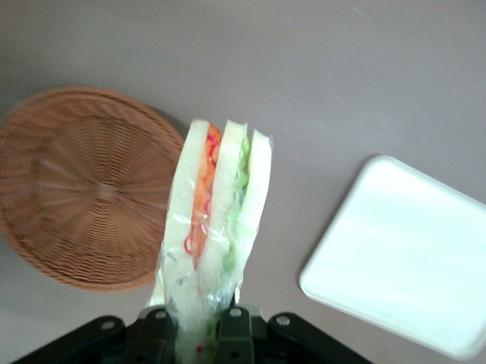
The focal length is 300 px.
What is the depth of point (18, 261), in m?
0.47
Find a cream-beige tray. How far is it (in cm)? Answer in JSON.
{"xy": [402, 250], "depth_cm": 49.7}
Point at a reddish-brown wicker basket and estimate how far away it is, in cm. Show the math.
Location: (84, 189)
Endpoints: (59, 281), (101, 89)
Size in pixels = √((101 - 59)² + (281 - 89)²) = 197 px
Real size ≈ 28.4 cm
Depth = focal length · real size / size in pixels = 300 · 28.4 / 197 = 43.2 cm
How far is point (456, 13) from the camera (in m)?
0.41
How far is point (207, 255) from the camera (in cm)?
11.9
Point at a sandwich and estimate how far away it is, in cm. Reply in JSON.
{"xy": [216, 220], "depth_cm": 12.4}
